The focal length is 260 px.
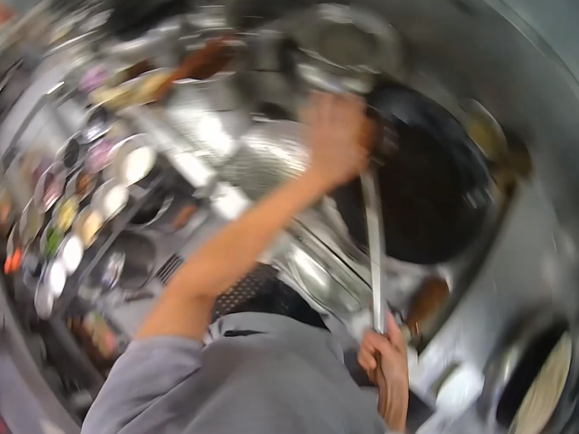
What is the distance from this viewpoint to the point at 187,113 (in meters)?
0.811

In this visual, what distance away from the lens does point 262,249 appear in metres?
0.366

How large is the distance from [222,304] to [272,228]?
4.061 ft

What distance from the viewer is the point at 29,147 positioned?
1.621 meters

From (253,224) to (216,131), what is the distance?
0.603 m

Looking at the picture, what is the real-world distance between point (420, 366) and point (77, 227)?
3.794 ft

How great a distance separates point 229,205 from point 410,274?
0.544 metres

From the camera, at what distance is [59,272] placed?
63.0 centimetres

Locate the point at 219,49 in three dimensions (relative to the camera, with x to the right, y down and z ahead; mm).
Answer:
(-193, -505, 654)

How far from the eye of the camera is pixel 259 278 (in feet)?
4.910

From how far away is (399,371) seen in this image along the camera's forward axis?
13.05 inches

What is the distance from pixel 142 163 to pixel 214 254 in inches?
20.32

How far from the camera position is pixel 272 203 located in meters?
0.364

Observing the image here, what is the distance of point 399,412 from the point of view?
322mm

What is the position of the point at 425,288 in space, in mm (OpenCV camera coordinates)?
(403, 204, 678)

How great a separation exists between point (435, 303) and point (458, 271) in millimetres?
119

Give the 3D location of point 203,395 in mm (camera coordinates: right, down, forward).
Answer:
(-75, 168, 196)

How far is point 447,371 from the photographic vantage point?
58.6 centimetres
